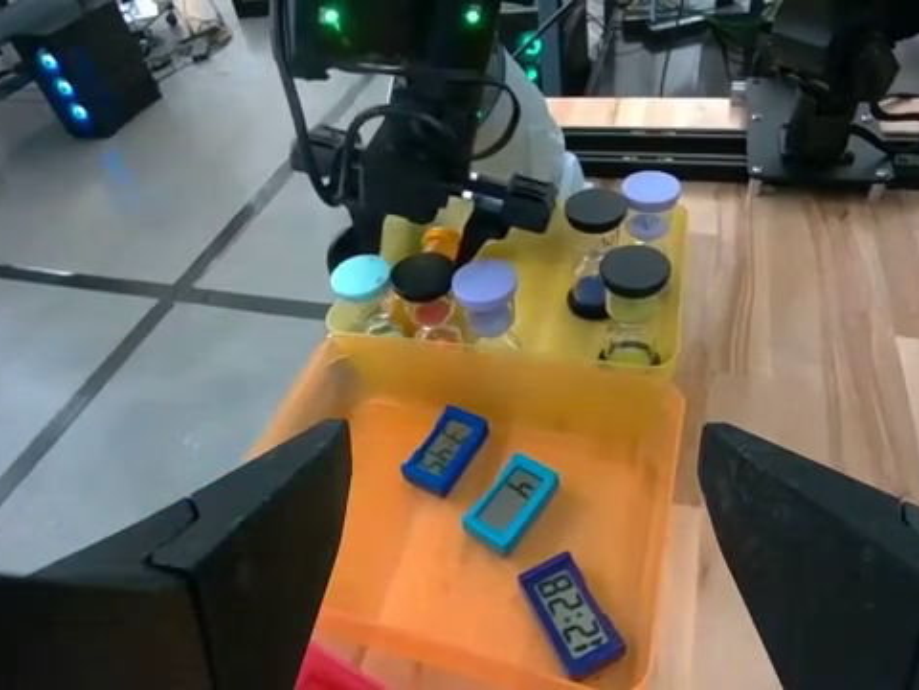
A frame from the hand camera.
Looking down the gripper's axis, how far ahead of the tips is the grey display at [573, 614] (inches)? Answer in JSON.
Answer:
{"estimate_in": 7.0}
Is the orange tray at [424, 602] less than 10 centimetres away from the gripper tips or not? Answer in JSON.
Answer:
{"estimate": false}
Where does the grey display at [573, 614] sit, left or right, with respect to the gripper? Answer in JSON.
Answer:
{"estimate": "right"}
